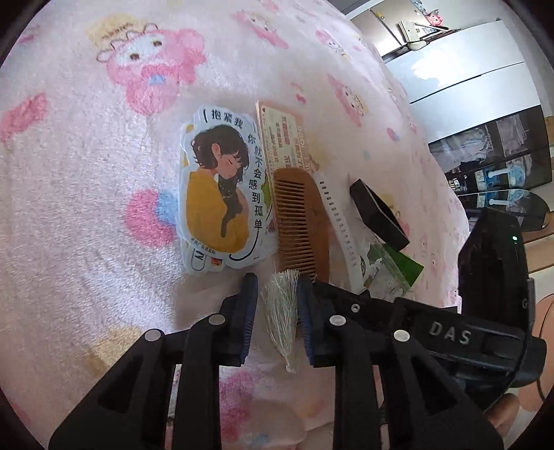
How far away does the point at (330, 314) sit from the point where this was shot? Around 0.084 meters.
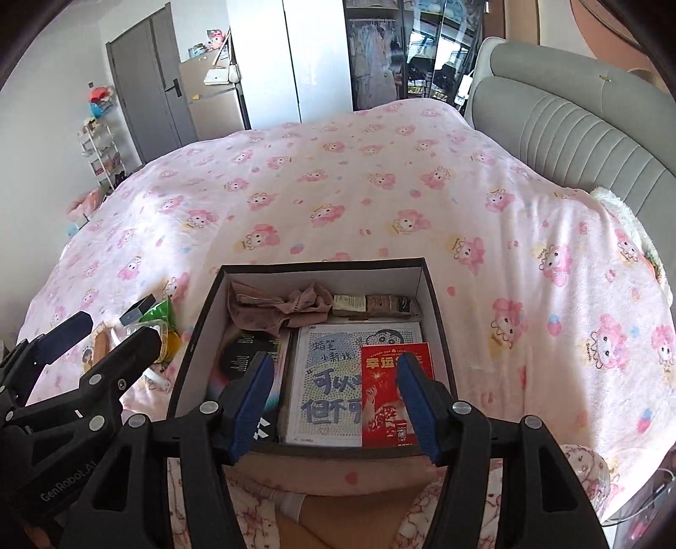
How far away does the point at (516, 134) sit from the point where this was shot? Around 0.659 meters.
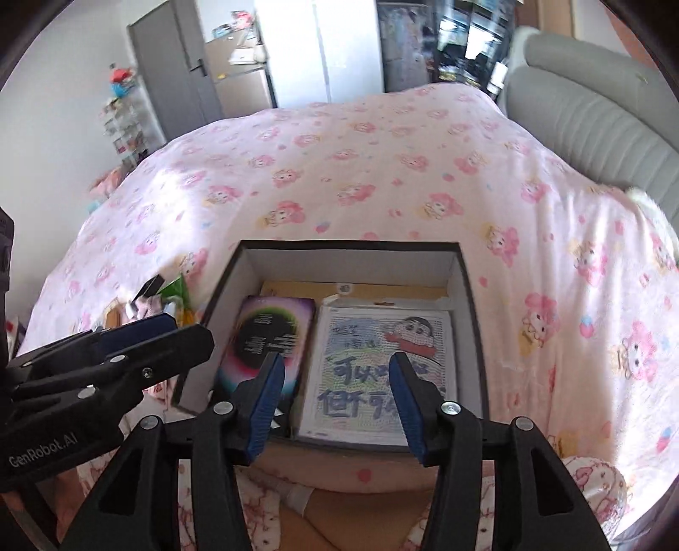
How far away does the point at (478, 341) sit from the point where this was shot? Around 0.229 meters.
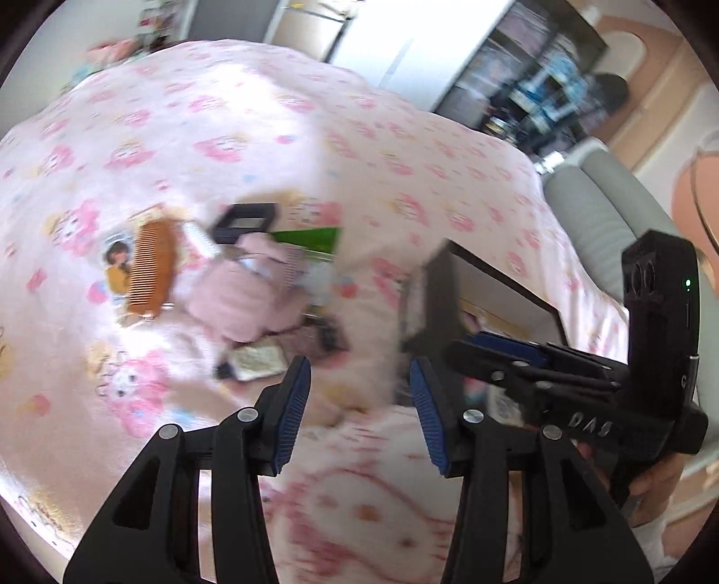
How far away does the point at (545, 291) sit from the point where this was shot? Around 0.582 meters.
